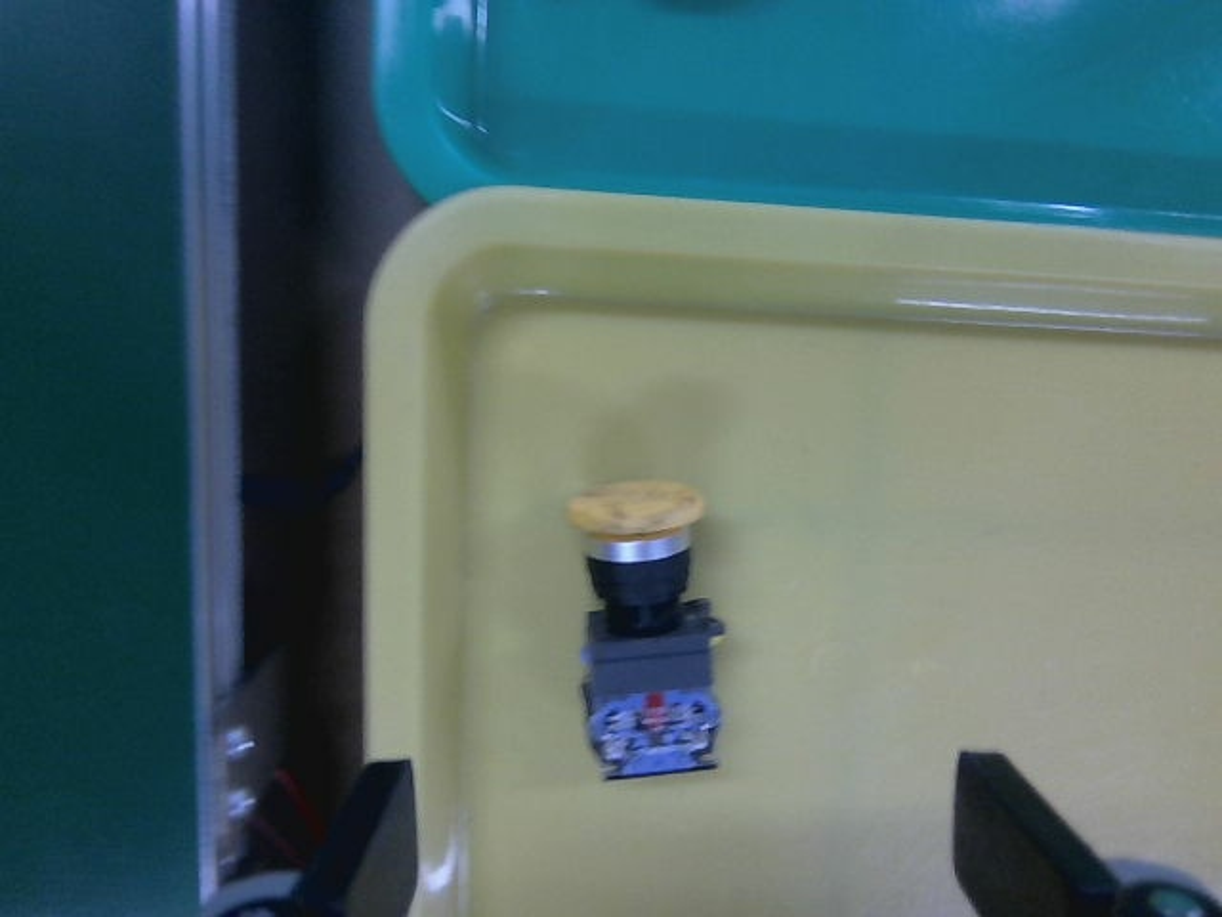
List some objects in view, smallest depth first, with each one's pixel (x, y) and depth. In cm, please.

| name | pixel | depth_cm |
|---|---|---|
| teal plastic tray | [1062, 111] | 26.3 |
| beige plastic tray | [961, 480] | 27.1 |

